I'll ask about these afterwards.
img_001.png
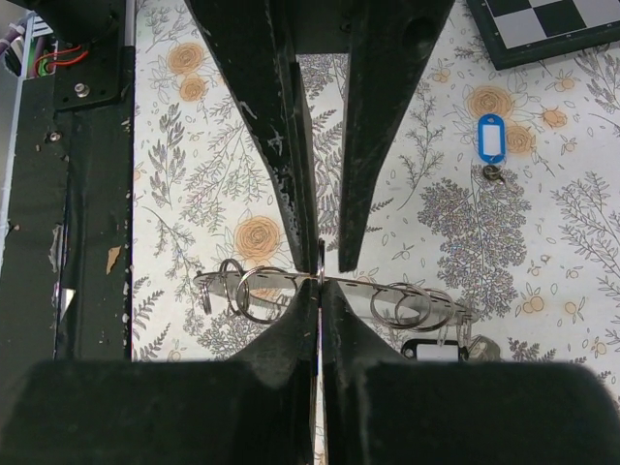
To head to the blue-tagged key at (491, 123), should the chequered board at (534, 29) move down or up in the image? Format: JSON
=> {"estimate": "down"}
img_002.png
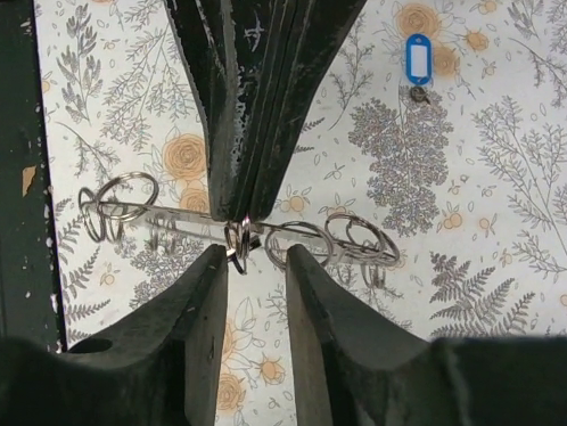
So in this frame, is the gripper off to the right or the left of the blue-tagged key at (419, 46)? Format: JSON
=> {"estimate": "left"}
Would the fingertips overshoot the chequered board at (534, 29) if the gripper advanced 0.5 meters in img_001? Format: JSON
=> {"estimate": true}
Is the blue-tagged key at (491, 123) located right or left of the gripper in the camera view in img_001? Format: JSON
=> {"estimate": "right"}
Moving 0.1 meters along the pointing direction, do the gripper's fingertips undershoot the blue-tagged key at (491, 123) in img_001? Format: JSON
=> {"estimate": true}
